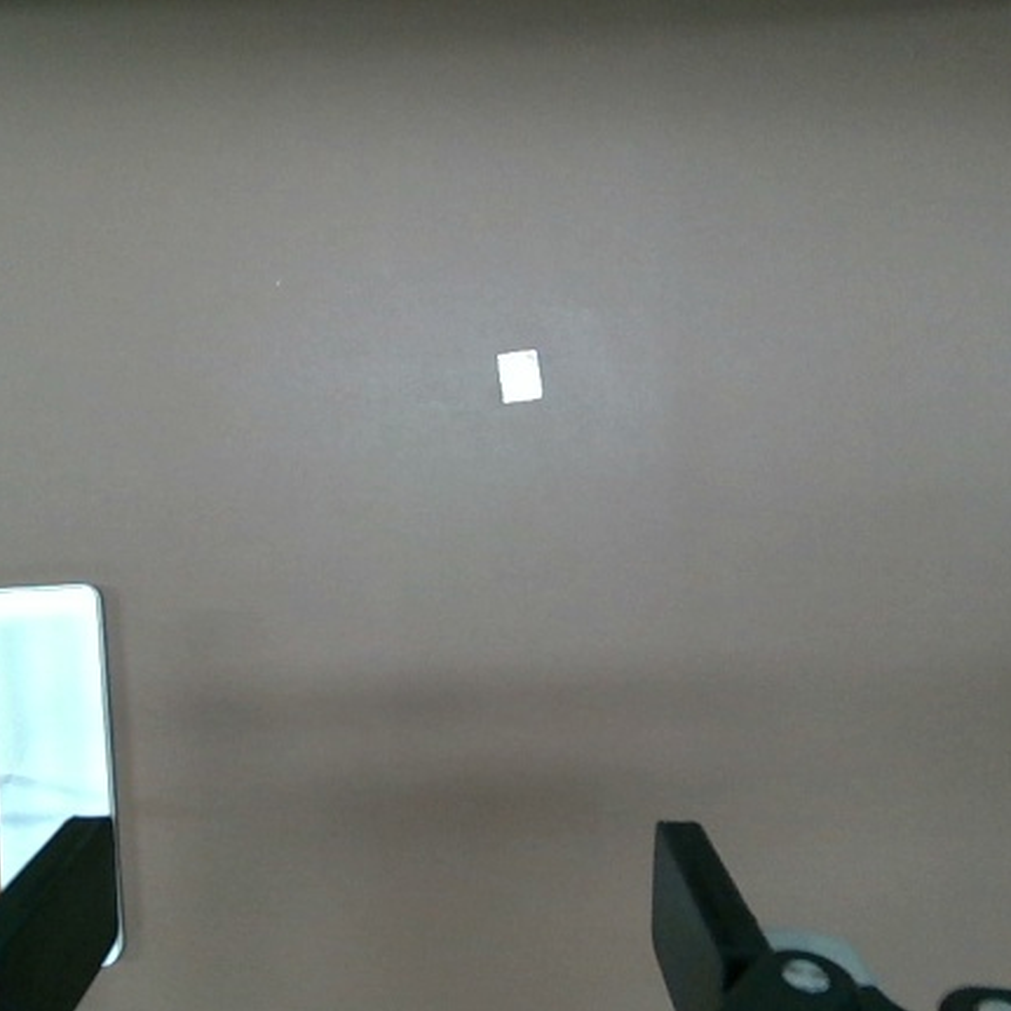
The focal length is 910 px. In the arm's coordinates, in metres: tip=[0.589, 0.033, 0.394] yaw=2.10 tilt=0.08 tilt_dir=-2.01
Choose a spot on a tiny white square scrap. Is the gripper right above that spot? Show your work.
Tiny white square scrap: at (519, 369)
Going straight down, the gripper lands at: (459, 578)
Error right in the picture: about 0.040 m
Error up in the picture: about 0.130 m
Picture right, in the arm's axes = (cos(yaw), sin(yaw)) = (cos(2.10), sin(2.10)) = (-0.505, 0.863)
Picture up, in the arm's axes = (-sin(yaw), cos(yaw)) = (-0.863, -0.505)
Move = error right * picture right + error up * picture up = 0.040 * (-0.505, 0.863) + 0.130 * (-0.863, -0.505) = (-0.132, -0.031) m
New position = tip + move = (0.589, 0.033) + (-0.132, -0.031) = (0.457, 0.002) m
Length of the move = sqrt((-0.132)^2 + (-0.031)^2) = 0.136 m
Lined up (within 0.02 m)? 0.136 >= 0.02, so no
